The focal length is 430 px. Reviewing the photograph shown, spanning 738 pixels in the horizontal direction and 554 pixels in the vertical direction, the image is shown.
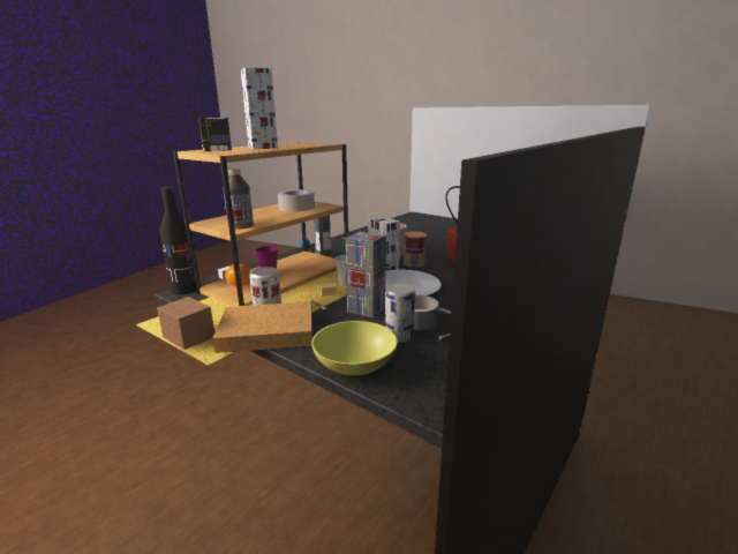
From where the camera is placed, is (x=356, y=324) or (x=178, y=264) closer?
(x=356, y=324)

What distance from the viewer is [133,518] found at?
1.619 metres

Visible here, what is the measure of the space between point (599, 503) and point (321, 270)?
4.657 feet

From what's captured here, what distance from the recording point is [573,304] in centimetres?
118.9

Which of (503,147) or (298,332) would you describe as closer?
(298,332)

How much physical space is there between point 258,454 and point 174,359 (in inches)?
42.15

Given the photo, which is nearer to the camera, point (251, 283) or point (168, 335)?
point (168, 335)

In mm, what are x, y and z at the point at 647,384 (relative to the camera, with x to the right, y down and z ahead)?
(1555, 602, 2380)

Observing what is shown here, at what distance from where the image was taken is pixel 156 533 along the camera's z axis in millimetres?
1560

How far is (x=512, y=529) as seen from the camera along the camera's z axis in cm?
120.7

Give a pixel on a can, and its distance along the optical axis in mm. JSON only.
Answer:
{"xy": [400, 312], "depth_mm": 931}

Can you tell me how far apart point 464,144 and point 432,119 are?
0.201m

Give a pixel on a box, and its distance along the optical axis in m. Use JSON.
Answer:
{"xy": [366, 274], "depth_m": 1.048}

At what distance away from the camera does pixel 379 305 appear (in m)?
1.105

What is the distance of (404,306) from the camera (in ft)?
3.041

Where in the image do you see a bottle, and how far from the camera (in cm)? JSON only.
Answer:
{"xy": [175, 247], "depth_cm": 118.0}

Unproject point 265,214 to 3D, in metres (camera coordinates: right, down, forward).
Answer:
(-0.308, -0.188, 1.274)

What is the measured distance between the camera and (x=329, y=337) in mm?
922

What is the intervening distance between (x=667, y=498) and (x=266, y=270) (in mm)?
1795

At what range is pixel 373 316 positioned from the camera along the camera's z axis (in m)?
1.081
